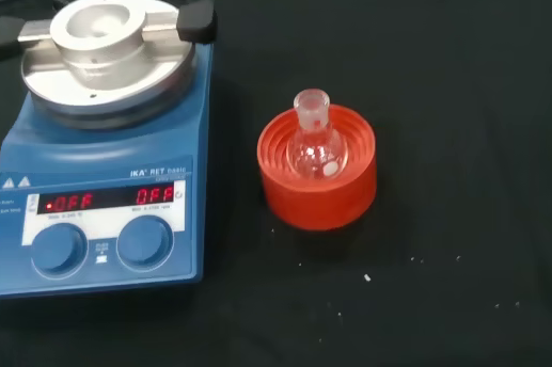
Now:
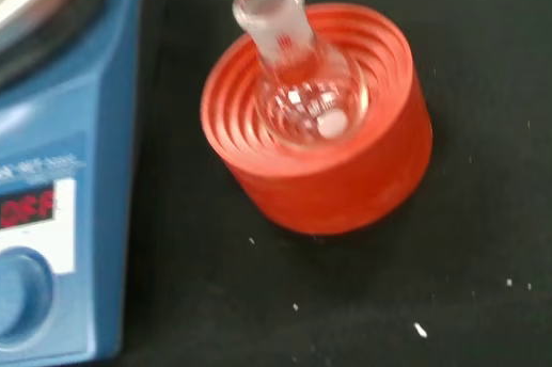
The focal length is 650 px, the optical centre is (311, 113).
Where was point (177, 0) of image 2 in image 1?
[215, 83]
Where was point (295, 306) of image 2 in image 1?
[299, 264]
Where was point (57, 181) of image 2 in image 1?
[175, 181]
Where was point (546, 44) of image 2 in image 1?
[439, 143]
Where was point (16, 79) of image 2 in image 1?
[142, 121]
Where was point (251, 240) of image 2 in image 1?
[273, 231]
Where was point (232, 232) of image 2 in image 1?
[260, 225]
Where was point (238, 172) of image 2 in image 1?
[278, 187]
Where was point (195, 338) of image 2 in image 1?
[241, 278]
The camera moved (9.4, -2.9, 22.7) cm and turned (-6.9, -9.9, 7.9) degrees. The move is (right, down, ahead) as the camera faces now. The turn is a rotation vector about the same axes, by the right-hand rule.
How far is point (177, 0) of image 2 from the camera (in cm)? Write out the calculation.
In image 1: (215, 83)
Lens distortion: small
Corrected for the turn = (215, 83) rotated by (6.9, 9.9, -7.9) degrees = (319, 10)
Disparity in x = 319 − 177 = 142 px
Pixels from centre = 319 − 311 = 8 px
Depth = (focal length × move right − pixels from centre × move ahead) / disparity = (650 × 9.4 − 8 × 22.7) / 142 = (6110 − 181.6) / 142 = 5928.4 / 142 = 41.7 cm
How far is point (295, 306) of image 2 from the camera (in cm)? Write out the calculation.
In image 1: (299, 264)
Lens distortion: small
Corrected for the turn = (299, 264) rotated by (6.9, 9.9, -7.9) degrees = (427, 177)
Disparity in x = 427 − 295 = 132 px
Pixels from centre = 427 − 311 = 116 px
Depth = (focal length × move right − pixels from centre × move ahead) / disparity = (650 × 9.4 − 116 × 22.7) / 132 = (6110 − 2633.2) / 132 = 3476.8 / 132 = 26.3 cm
